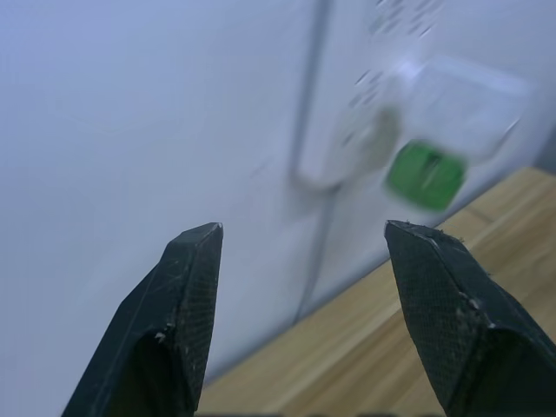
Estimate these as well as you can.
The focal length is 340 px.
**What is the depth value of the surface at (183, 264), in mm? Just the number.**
71

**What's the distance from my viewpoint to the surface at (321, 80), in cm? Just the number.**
17.1

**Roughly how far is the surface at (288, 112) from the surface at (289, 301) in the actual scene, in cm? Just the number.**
17.9

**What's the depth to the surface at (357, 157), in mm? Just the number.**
212

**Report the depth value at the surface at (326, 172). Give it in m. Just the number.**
0.205

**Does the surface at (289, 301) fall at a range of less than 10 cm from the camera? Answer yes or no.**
no

